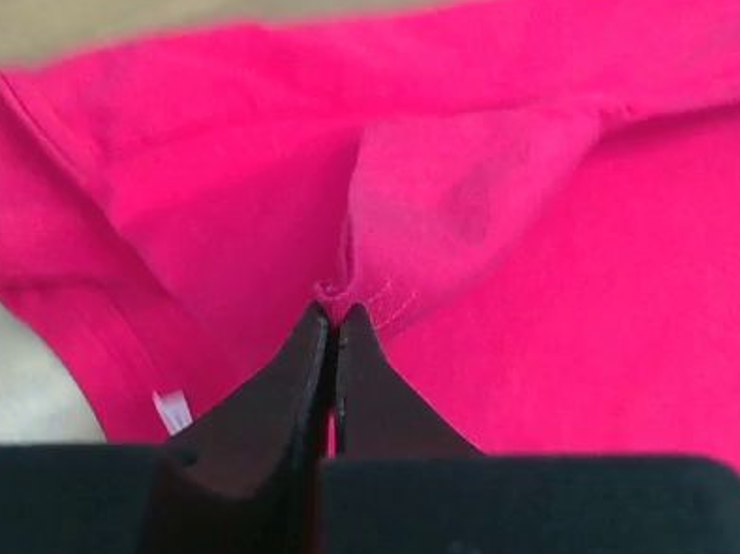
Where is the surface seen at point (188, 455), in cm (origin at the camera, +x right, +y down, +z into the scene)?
(-1.8, 1.8, 7.5)

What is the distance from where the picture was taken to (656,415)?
33.2 cm

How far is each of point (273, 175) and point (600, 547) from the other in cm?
26.8

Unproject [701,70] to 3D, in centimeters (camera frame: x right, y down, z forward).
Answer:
(16.9, -10.5, 36.6)

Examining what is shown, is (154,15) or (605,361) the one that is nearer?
(154,15)

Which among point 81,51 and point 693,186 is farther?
point 693,186

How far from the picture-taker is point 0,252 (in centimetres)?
25.7

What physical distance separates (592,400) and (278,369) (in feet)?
0.805

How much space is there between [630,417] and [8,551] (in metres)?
0.327

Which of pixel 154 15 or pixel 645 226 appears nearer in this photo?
pixel 154 15

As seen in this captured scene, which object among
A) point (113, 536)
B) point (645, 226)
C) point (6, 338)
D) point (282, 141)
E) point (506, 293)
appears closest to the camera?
point (113, 536)

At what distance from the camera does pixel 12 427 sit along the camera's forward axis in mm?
261

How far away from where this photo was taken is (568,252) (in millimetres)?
328

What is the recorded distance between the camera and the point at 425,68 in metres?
0.319

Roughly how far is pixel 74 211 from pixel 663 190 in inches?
10.33

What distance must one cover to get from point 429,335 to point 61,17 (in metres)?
0.195

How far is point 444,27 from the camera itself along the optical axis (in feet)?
1.070

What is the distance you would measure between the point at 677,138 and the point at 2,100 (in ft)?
0.981

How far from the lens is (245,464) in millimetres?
72

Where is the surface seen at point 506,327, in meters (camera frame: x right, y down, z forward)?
(0.058, 0.021, 0.314)

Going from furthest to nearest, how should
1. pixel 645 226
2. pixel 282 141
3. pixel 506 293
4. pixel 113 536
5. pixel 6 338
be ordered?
pixel 645 226 → pixel 506 293 → pixel 282 141 → pixel 6 338 → pixel 113 536

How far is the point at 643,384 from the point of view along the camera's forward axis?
0.332 meters

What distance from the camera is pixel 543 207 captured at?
0.319 metres
